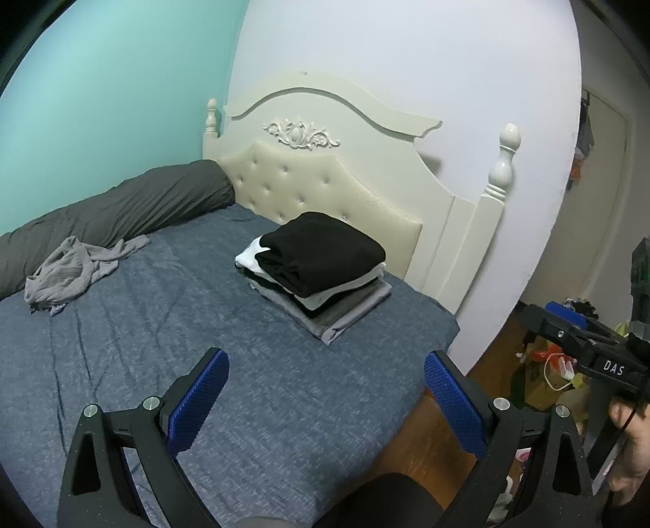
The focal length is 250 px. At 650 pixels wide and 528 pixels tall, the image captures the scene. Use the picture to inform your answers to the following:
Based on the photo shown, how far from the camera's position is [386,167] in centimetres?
65.8

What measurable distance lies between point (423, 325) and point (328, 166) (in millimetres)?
565

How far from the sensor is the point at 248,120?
0.897 m

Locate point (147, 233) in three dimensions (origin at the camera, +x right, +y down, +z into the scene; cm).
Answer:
(-75.2, -18.7, 84.6)

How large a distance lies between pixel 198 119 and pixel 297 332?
124.3cm

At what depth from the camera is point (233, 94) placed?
3.340ft

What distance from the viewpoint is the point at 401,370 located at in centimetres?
51.3

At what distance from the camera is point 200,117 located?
102.1cm

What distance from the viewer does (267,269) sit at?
55.2cm

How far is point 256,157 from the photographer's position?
3.050ft

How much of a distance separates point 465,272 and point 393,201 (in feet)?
0.945

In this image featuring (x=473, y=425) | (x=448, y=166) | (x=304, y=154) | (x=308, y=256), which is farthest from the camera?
(x=304, y=154)

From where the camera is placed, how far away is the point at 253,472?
1.002 feet

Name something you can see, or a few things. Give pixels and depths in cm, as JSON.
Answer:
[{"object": "bed", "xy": [284, 386], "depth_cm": 46.4}]

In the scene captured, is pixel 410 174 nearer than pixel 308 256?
No

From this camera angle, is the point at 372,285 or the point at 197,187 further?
the point at 197,187

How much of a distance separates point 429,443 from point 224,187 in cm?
137.5

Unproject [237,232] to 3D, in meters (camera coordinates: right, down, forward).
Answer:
(-0.350, -0.177, 0.931)
